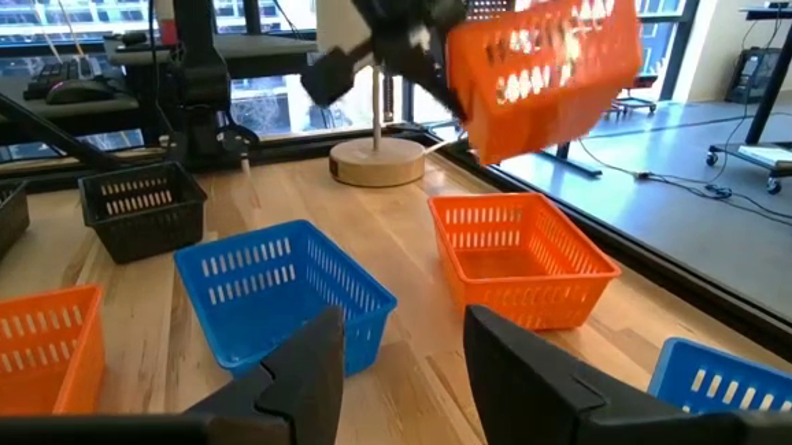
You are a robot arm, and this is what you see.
Looking at the black basket at pixel <150, 214> and the blue basket at pixel <269, 274>, the one lying farther from the gripper's fingertips is the black basket.
Since the black basket at pixel <150, 214> won't move, the orange basket at pixel <528, 264> must go to the left in the image to meet it.
